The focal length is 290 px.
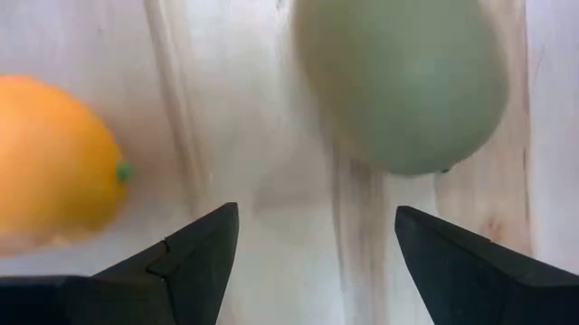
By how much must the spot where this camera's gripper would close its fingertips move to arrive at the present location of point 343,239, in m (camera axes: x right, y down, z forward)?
(0.011, 0.012, 0.011)

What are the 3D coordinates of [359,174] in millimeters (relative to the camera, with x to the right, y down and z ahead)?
(27, 4, 118)

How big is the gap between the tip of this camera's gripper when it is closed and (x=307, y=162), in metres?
0.021

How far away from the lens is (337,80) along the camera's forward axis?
111 millimetres

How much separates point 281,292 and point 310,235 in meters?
0.027

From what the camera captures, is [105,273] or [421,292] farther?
[421,292]

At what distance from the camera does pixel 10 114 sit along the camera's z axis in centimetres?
7.4

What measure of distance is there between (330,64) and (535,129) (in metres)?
0.090

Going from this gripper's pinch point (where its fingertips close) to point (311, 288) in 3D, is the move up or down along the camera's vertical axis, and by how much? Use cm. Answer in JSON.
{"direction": "down", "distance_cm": 3.3}

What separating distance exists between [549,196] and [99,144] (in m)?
0.176

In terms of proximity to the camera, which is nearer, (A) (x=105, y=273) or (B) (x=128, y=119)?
(A) (x=105, y=273)

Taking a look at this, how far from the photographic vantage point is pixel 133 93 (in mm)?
108

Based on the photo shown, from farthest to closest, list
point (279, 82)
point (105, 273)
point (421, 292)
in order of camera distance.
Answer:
point (279, 82) → point (421, 292) → point (105, 273)

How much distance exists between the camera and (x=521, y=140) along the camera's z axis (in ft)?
0.397

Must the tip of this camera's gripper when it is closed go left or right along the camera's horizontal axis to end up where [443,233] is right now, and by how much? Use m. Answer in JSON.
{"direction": "right", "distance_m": 0.031}

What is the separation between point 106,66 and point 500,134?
0.514ft

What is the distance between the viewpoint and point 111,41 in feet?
0.346

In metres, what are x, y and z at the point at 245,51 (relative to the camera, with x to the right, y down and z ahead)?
(-0.017, -0.042, 0.109)

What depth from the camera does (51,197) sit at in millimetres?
79

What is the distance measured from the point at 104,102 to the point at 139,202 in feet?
0.130

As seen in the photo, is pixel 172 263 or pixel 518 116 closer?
pixel 172 263

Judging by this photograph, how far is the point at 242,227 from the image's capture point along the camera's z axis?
117 millimetres

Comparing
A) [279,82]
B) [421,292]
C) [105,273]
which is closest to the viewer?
[105,273]

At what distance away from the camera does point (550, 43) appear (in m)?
0.117

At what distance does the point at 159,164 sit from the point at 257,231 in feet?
0.151

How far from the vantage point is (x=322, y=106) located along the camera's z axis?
0.114 meters

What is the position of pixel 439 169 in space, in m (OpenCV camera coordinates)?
(0.060, 0.002, 0.119)
